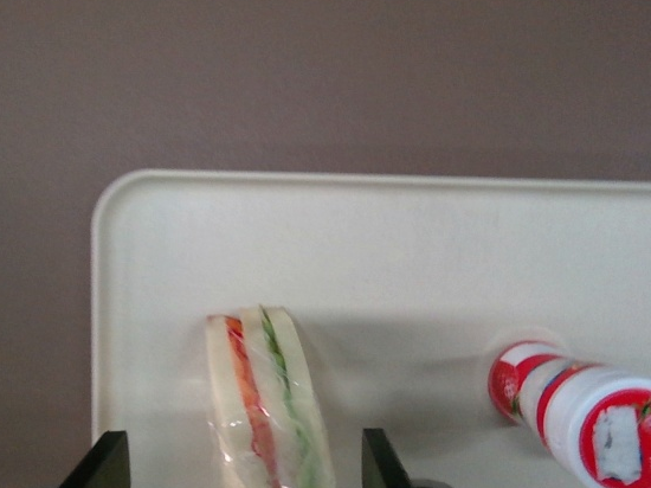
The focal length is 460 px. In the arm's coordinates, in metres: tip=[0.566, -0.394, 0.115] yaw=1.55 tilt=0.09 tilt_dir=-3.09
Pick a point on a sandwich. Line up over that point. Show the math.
Sandwich: pixel (266, 422)
Spot straight below the gripper: (251, 368)
Offset right in the picture ≈ 0.008 m
Offset up in the picture ≈ -0.020 m
Picture right, in the arm's axes = (cos(yaw), sin(yaw)) = (cos(1.55), sin(1.55)) = (0.021, 1.000)
Picture up, in the arm's axes = (-sin(yaw), cos(yaw)) = (-1.000, 0.021)
Move = offset right × picture right + offset up × picture up = 0.008 × (0.021, 1.000) + (-0.020) × (-1.000, 0.021) = (0.020, 0.008) m
New position = tip + move = (0.566, -0.394) + (0.020, 0.008) = (0.586, -0.386) m
Distance to move = √(0.020² + 0.008²) = 0.022 m
Lined up before the move (within 0.02 m)? 0.022 ≥ 0.02, so no
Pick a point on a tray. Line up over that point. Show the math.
Tray: pixel (391, 255)
Spot straight below the gripper: (251, 368)
Offset right in the picture ≈ 0.080 m
Offset up in the picture ≈ 0.055 m
Picture right, in the arm's axes = (cos(yaw), sin(yaw)) = (cos(1.55), sin(1.55)) = (0.021, 1.000)
Picture up, in the arm's axes = (-sin(yaw), cos(yaw)) = (-1.000, 0.021)
Move = offset right × picture right + offset up × picture up = 0.080 × (0.021, 1.000) + 0.055 × (-1.000, 0.021) = (-0.053, 0.081) m
New position = tip + move = (0.566, -0.394) + (-0.053, 0.081) = (0.513, -0.313) m
Distance to move = √((-0.053)² + 0.081²) = 0.097 m
Lined up before the move (within 0.02 m)? 0.097 ≥ 0.02, so no
